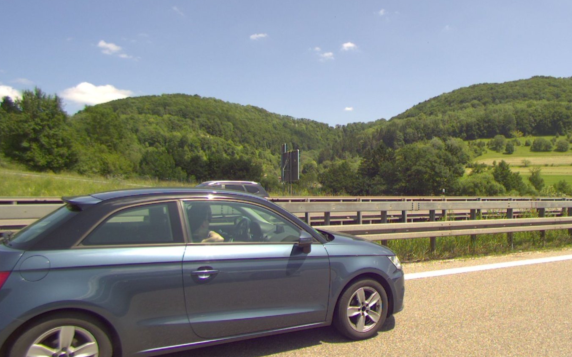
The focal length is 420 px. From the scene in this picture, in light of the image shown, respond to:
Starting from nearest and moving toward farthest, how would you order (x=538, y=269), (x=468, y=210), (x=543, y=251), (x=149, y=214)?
(x=149, y=214) → (x=538, y=269) → (x=543, y=251) → (x=468, y=210)

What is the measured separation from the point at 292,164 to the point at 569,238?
19.7 meters

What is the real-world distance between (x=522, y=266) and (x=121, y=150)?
68381mm

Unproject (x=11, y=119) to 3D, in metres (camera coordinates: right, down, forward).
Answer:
(-32.34, -6.70, 52.99)

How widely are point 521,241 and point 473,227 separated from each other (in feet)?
7.64

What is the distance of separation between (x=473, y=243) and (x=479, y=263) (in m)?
2.17

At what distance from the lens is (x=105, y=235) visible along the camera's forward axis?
3.19m

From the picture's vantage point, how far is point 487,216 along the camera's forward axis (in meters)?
11.0

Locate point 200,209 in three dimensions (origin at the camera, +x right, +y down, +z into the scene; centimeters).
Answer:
(-69, 24, 346)

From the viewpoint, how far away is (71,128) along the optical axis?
55.8 metres

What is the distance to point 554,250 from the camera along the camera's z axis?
342 inches

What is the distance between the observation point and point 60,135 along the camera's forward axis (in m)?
55.9

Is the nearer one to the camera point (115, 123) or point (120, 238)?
point (120, 238)

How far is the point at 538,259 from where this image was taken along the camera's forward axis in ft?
25.3

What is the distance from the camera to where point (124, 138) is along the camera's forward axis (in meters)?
67.5

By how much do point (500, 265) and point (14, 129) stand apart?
58732 millimetres

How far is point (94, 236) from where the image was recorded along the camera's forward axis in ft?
9.95

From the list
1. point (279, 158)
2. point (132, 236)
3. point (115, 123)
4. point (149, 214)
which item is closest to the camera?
point (132, 236)

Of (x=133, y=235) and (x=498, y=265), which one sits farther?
(x=498, y=265)

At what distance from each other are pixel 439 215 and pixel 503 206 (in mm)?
1919

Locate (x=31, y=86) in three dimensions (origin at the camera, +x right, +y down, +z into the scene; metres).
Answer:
(-32.21, -11.37, 56.81)

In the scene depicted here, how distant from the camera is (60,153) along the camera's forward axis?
181 feet

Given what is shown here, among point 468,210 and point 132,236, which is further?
point 468,210
